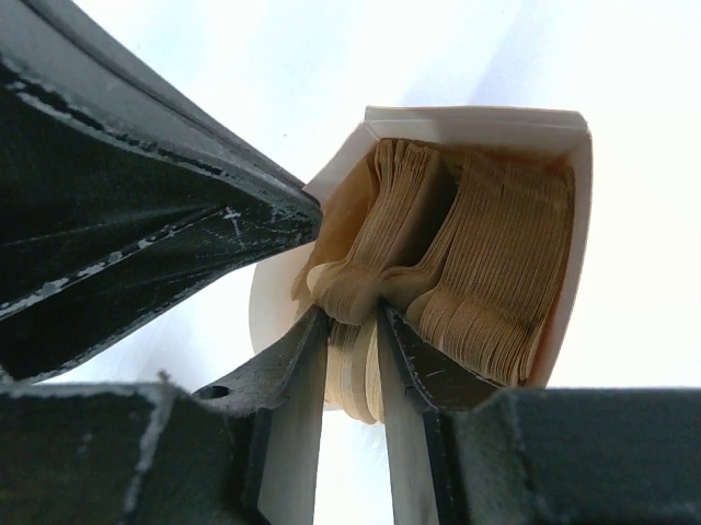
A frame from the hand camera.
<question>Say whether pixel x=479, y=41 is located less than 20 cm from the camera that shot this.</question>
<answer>No</answer>
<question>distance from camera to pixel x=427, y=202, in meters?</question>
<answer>0.142 m</answer>
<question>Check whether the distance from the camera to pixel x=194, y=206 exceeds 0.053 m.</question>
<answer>Yes</answer>
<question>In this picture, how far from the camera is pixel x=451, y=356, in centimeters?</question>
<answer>12.9 cm</answer>
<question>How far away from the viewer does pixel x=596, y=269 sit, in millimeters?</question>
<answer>208 mm</answer>
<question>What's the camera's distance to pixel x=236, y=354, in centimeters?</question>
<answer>26.7 cm</answer>
